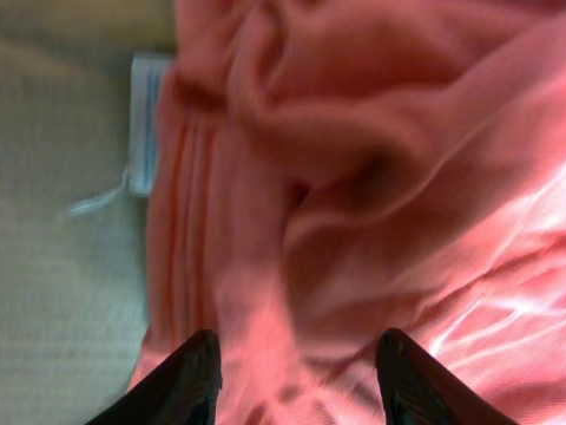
Q1. Please identify which of the small white label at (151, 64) and the fabric at (416, 182) is closest to the gripper fingertips. Reply in plain English.
A1. My pick is the fabric.

